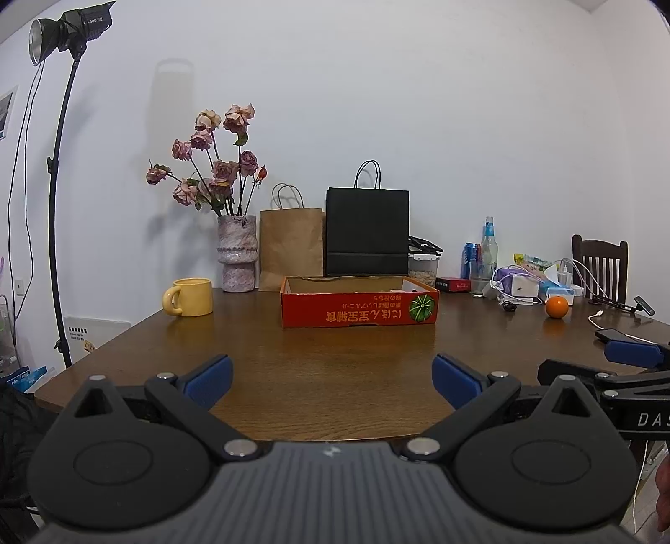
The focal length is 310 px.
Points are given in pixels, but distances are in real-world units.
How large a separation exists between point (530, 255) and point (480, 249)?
0.286 meters

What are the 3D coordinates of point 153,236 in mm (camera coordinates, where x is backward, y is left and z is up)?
(-1011, 663, 160)

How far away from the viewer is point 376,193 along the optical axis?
0.927 meters

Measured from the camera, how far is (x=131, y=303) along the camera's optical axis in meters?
1.043

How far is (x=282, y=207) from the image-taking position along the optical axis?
3.341 feet

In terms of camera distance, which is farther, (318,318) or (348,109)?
(348,109)

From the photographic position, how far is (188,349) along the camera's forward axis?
479mm

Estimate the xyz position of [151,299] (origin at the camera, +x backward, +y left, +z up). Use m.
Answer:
(-1.046, 0.692, -0.076)

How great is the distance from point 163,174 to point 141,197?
248 mm

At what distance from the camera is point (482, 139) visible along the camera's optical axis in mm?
1011

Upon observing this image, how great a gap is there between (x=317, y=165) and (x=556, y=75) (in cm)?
128.5

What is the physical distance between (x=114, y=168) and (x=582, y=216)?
2014mm

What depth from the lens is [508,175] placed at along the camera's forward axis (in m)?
1.036

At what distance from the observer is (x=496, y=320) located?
2.156ft

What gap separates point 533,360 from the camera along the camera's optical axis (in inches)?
16.68

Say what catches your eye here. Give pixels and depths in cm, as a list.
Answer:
- red box (359, 306): 61.4 cm

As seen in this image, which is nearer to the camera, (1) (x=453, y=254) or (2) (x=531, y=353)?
(2) (x=531, y=353)

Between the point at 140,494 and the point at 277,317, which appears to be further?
the point at 277,317
